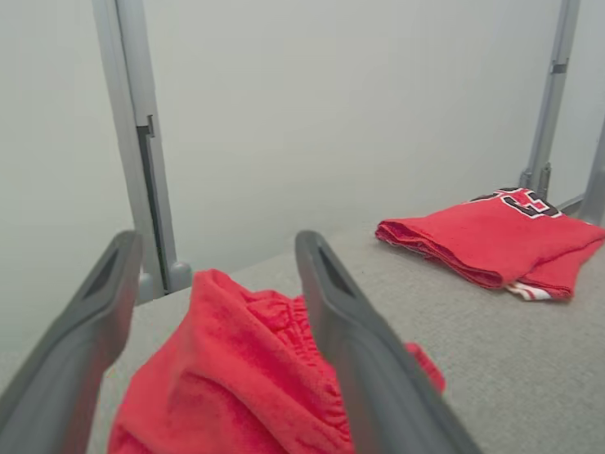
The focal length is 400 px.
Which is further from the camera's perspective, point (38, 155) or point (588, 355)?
point (38, 155)

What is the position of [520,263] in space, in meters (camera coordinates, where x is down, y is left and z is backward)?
(0.034, -0.198, -0.404)

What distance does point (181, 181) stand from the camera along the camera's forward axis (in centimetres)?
62.8

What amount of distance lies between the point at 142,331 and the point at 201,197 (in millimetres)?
357

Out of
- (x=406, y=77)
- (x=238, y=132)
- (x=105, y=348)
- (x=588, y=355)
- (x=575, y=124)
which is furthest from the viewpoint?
(x=575, y=124)

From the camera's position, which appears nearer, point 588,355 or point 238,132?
point 588,355

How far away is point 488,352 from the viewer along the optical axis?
322 mm

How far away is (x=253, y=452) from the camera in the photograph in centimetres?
16.9

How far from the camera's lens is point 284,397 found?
0.172 metres

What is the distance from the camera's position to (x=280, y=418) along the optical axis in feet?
0.549

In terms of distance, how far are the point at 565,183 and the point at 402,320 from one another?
4.075ft

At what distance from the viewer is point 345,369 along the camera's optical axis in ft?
0.248

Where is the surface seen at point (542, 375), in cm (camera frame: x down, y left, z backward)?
(10.2, -16.4, -30.5)

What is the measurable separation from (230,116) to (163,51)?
0.145m

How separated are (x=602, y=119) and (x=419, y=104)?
0.807 metres

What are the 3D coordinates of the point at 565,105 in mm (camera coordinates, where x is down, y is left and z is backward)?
(-335, -713, -1199)

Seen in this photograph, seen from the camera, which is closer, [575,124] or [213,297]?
[213,297]

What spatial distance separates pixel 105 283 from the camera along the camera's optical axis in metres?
0.083

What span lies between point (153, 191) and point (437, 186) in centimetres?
68.5

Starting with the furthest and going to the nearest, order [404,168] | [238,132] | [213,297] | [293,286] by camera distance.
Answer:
1. [404,168]
2. [238,132]
3. [293,286]
4. [213,297]

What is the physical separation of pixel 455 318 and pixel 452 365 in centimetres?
5.9

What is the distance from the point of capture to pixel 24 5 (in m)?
0.424

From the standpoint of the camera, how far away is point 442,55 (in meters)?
0.866
